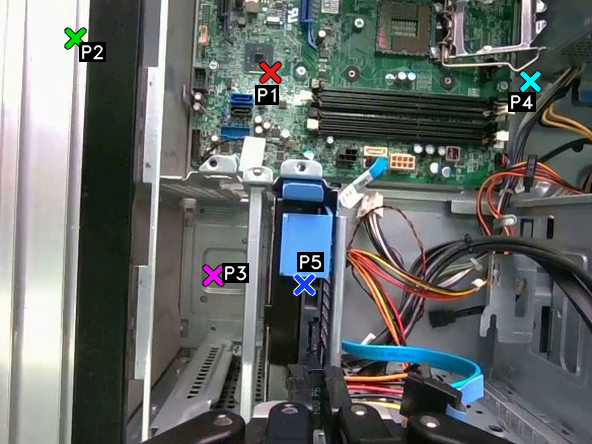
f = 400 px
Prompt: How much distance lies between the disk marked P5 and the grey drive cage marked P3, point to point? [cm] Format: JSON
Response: {"value_cm": 16.5}

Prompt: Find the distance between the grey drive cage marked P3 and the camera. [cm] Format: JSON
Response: {"value_cm": 32.2}

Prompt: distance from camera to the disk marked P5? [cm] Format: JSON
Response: {"value_cm": 17.4}

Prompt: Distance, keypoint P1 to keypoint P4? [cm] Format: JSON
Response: {"value_cm": 21.4}

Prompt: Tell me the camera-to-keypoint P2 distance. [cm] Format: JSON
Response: {"value_cm": 31.9}

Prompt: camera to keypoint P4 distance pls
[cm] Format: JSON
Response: {"value_cm": 33.1}

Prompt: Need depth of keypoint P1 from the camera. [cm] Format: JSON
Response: {"value_cm": 30.9}

